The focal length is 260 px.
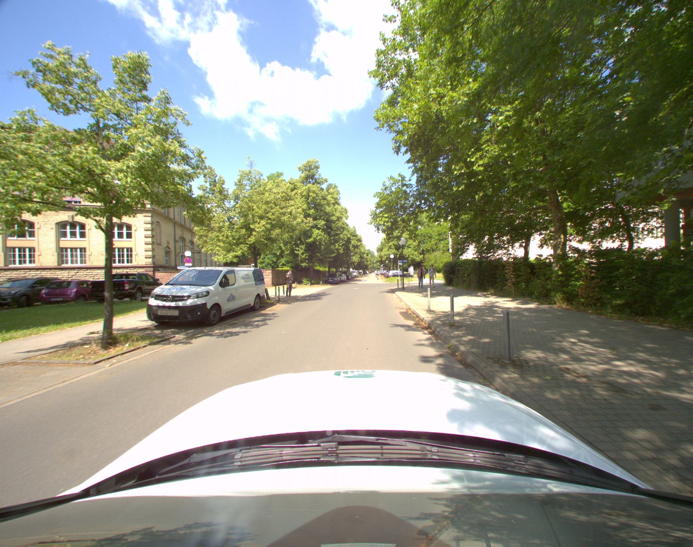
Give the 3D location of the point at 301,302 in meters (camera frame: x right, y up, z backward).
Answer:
(-2.72, -1.64, -14.19)

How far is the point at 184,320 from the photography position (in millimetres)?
7478

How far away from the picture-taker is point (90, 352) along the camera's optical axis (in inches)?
215

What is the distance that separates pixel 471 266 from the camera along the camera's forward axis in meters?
16.8

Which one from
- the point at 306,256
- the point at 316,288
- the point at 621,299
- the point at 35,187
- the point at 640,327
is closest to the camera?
the point at 35,187

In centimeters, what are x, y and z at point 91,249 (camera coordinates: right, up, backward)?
(-2445, 211, -2439)

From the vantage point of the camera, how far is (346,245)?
134ft

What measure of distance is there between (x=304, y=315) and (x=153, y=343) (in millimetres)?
4534

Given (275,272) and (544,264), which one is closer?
(544,264)

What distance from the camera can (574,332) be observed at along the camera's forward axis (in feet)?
17.7

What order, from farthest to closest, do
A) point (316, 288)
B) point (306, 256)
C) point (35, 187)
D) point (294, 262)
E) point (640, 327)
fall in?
point (294, 262), point (306, 256), point (316, 288), point (640, 327), point (35, 187)

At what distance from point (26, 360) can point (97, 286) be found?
11.9 m

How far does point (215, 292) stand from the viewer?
8.35 m

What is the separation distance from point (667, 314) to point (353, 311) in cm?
859

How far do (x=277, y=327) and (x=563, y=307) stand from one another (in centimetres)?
927

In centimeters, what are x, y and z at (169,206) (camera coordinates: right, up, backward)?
(-464, 166, -663)

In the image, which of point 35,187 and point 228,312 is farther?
point 228,312

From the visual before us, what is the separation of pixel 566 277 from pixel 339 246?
31137mm

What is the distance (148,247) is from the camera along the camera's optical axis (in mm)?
25728

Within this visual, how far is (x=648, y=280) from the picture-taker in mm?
7699

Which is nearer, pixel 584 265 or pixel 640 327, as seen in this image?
pixel 640 327

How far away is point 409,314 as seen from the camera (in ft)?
30.5

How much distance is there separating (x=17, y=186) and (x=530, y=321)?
11.5m
